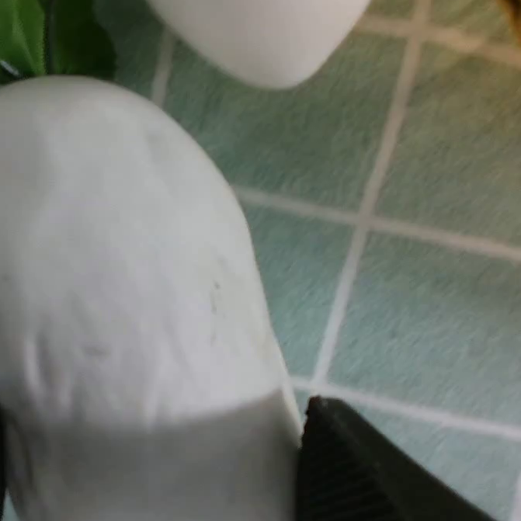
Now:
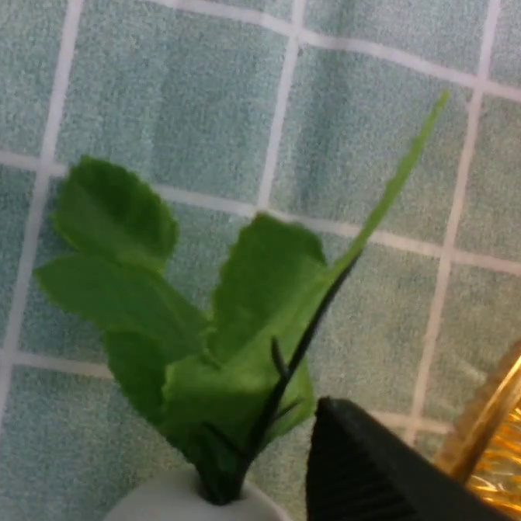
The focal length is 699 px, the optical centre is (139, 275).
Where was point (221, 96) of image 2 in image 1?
out of view
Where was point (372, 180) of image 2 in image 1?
out of view
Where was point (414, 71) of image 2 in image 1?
out of view
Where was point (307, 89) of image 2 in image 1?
out of view
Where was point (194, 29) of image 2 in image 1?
out of view
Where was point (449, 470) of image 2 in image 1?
on the gripper
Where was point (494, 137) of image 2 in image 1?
out of view
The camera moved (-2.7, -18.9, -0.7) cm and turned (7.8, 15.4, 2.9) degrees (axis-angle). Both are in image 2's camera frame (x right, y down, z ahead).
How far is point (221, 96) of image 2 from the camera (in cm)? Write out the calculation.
In image 1: out of view, so can't triangulate
Depth ≈ 15.6 cm
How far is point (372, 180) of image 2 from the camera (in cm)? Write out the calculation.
In image 1: out of view, so can't triangulate
Depth ≈ 16.3 cm
